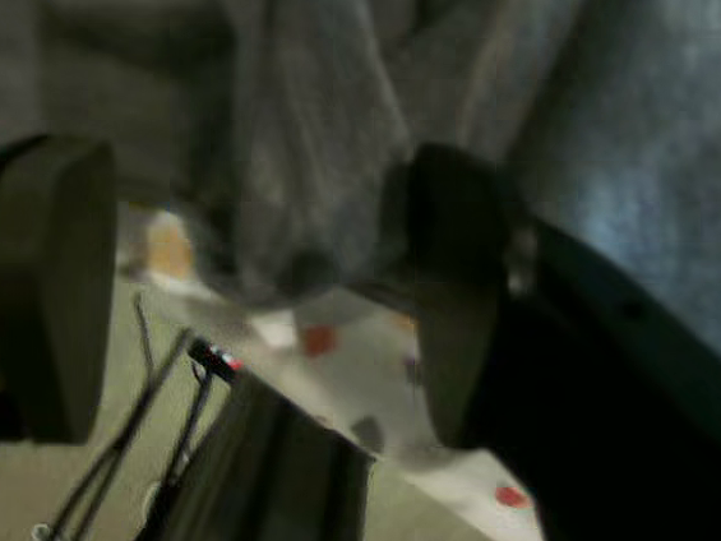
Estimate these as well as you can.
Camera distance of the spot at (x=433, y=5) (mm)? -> 123 mm.
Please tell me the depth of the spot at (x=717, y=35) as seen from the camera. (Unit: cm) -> Depth: 12.1 cm.
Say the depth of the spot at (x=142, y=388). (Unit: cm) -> That's 96.6 cm.
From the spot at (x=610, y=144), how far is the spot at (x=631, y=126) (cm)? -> 0.4 cm
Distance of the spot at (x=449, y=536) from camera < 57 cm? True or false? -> False.
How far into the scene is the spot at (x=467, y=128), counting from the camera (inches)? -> Around 4.9 in.
